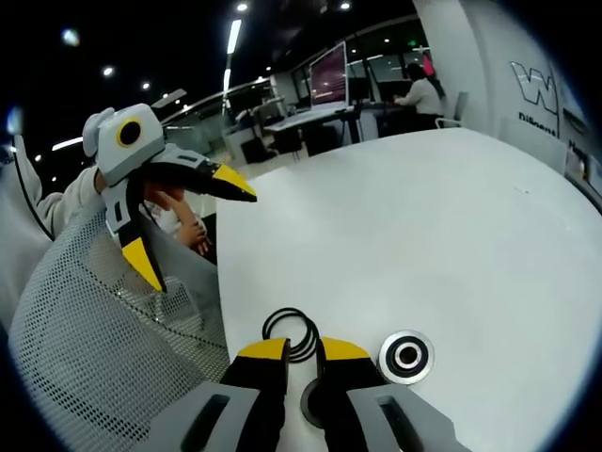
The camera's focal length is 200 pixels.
Tell me the distance from the camera to the point at <240, 339>. (Unit: inches) 6.5
How much further away from here is the point at <307, 182> than the point at <335, 250> in inches? 6.5
Given 26 inches, is the point at <383, 153> nearer the camera than that? Yes
Looking at this photo, what's the depth of the point at <286, 82> in inches? 147.3
Estimate the distance between the camera and the point at <219, 113>. (Unit: inches) 148.0
Would you say the point at <295, 197> sits under 20 inches away from the camera? Yes
